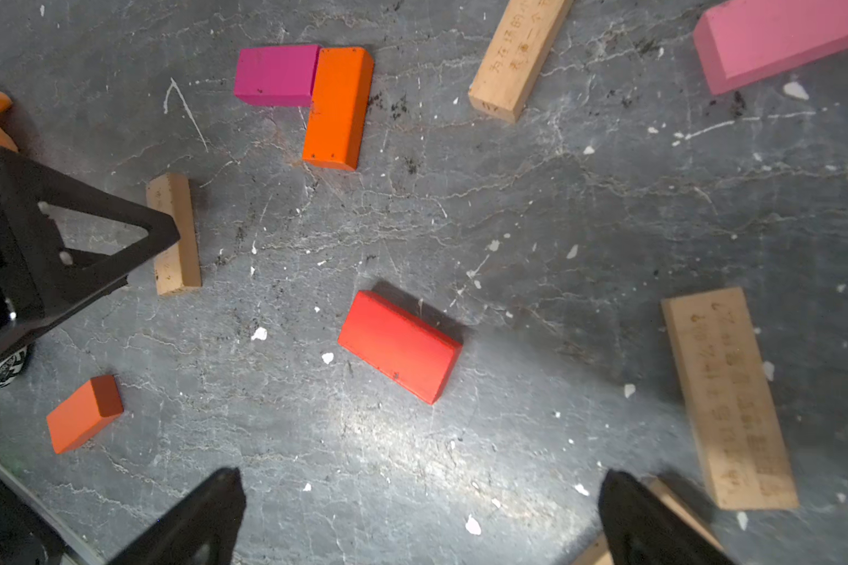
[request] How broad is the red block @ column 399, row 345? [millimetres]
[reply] 32 millimetres
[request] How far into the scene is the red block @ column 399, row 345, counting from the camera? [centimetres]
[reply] 18.6 centimetres
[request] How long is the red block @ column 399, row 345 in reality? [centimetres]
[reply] 6.1 centimetres
